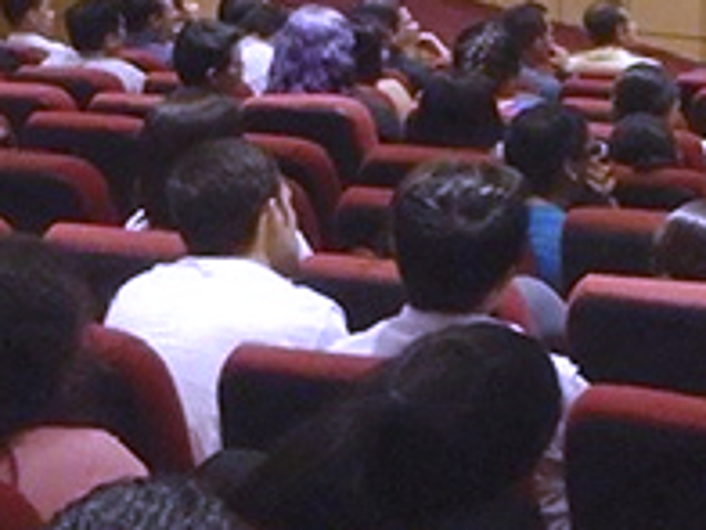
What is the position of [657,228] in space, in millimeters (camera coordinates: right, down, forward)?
(467, -55, 3976)

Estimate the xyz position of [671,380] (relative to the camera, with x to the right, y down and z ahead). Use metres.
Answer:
(0.41, 0.15, 3.37)

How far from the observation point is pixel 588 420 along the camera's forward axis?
104 inches

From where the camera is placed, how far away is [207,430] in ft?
10.9

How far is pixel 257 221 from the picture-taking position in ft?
11.8

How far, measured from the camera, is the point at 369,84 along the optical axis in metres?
6.27

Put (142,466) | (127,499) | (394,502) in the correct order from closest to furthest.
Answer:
(127,499) < (394,502) < (142,466)

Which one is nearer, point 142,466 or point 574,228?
point 142,466

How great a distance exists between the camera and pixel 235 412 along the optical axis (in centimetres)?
291

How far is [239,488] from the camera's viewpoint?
2.14 meters

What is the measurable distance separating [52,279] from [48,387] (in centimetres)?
11

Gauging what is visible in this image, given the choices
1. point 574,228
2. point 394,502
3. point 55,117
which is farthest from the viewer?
point 55,117

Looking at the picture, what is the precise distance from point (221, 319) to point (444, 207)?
362mm

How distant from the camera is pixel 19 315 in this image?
257 cm

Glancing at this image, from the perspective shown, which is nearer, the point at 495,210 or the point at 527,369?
the point at 527,369

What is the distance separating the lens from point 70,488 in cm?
254

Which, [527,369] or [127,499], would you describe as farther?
[527,369]

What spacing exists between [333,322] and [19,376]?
2.80 ft

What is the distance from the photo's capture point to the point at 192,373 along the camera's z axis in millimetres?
3342

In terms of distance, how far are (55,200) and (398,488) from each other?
7.99 feet

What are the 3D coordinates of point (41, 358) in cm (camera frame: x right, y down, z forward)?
(-30, 9, 260)

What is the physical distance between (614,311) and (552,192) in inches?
43.1

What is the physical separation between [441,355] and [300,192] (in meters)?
2.48
